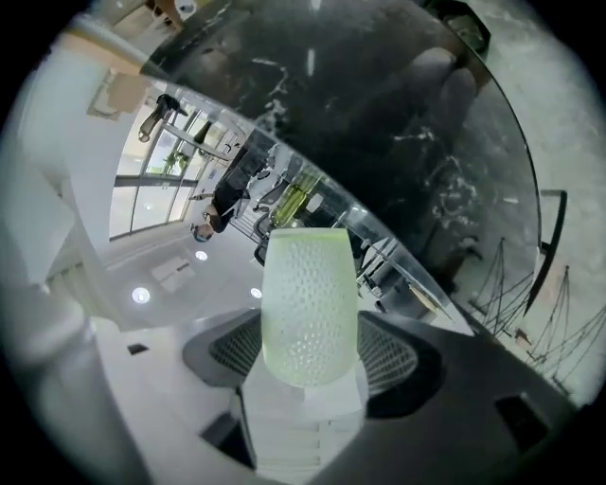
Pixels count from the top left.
camera to the spot at pixel x=205, y=234 distance pls
[metres]
1.51 m

Which sits closer to the camera, the spot at pixel x=378, y=280 or the cup at x=310, y=303, in this frame?
The cup at x=310, y=303

Along the viewing direction, how far away is the spot at pixel x=358, y=255, in metres?
1.42 m

how far away is the cup at x=310, y=303 from the spot at pixel x=378, y=280
[metres]
2.01 m

